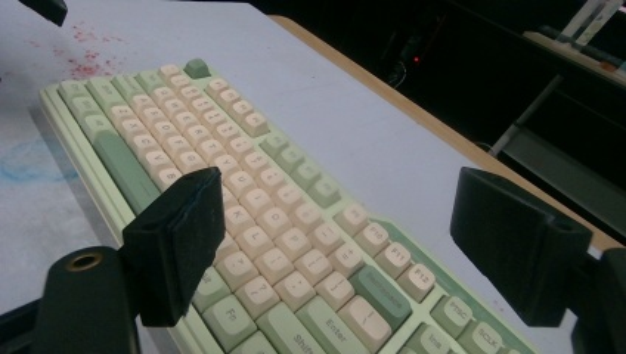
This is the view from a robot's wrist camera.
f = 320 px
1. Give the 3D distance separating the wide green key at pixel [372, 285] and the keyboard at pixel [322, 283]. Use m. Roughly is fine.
0.03 metres or so.
